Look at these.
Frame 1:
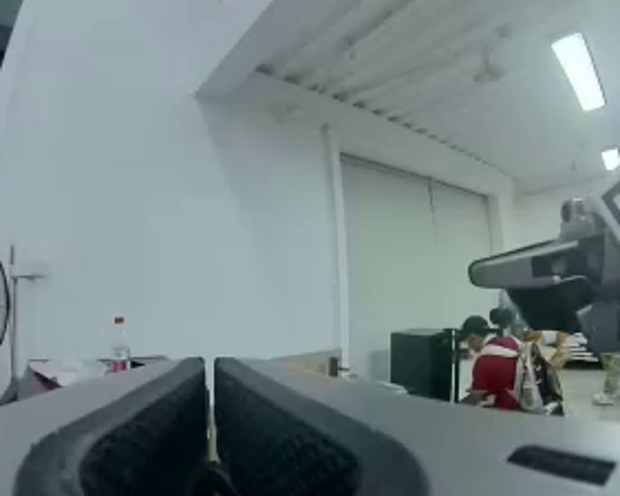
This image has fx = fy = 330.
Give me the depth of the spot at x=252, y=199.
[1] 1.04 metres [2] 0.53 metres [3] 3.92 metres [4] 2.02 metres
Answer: [4]
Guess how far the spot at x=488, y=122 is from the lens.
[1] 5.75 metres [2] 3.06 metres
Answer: [2]
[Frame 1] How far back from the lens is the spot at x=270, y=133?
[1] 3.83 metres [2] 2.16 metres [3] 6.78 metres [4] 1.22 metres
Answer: [2]
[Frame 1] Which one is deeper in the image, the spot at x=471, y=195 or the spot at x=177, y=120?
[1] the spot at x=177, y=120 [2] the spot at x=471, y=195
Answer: [2]
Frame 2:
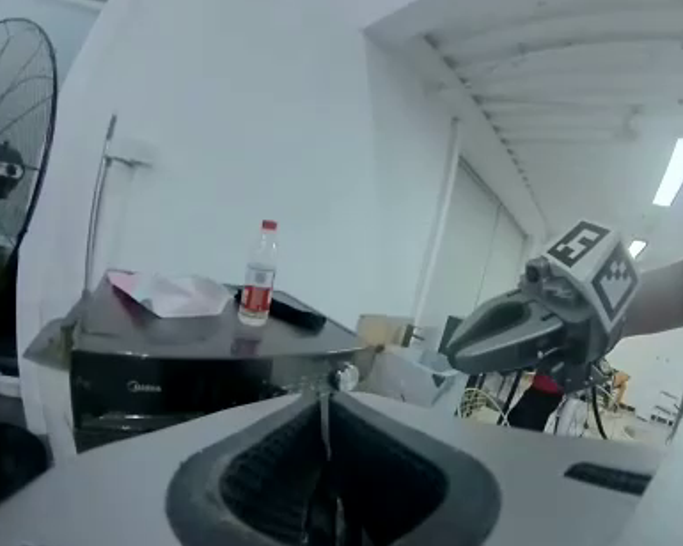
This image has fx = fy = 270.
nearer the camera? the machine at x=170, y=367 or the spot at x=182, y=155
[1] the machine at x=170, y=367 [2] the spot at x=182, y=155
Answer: [1]
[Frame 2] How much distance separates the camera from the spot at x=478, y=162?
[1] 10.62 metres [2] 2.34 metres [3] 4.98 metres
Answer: [2]
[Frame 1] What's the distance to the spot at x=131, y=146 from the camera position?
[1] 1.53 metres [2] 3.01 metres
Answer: [1]
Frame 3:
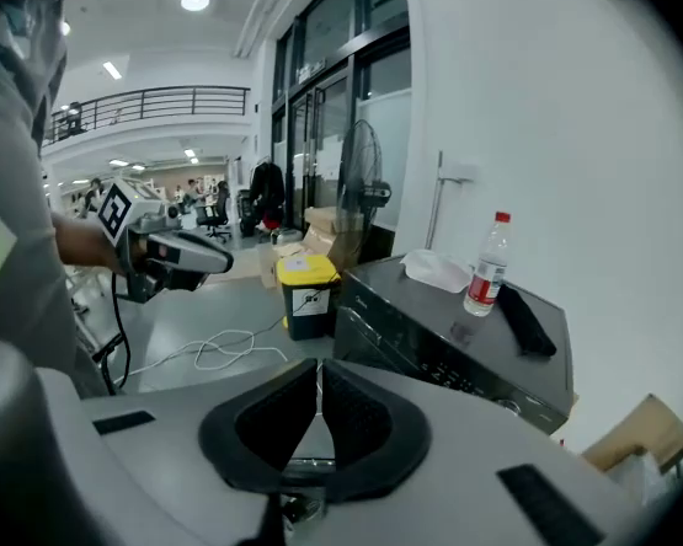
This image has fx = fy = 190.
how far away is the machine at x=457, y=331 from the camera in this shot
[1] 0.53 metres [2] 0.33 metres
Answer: [2]
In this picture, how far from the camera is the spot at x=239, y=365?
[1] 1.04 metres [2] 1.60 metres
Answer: [1]
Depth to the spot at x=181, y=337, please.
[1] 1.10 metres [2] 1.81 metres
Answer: [1]
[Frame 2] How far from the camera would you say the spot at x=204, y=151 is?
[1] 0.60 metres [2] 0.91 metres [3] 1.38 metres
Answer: [2]
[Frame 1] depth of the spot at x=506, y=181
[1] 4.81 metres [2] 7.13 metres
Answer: [1]
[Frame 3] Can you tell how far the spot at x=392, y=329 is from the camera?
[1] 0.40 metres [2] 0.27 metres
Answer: [1]
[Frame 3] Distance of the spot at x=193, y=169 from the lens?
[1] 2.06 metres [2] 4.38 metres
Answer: [2]
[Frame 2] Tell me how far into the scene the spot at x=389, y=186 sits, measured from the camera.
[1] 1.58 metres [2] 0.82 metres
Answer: [1]
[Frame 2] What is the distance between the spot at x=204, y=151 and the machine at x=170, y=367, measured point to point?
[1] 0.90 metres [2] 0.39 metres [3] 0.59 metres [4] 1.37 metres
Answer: [1]
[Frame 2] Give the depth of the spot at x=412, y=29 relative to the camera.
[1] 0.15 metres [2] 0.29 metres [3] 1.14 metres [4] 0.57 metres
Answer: [3]
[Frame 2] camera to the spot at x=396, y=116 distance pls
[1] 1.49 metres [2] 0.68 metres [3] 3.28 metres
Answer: [1]
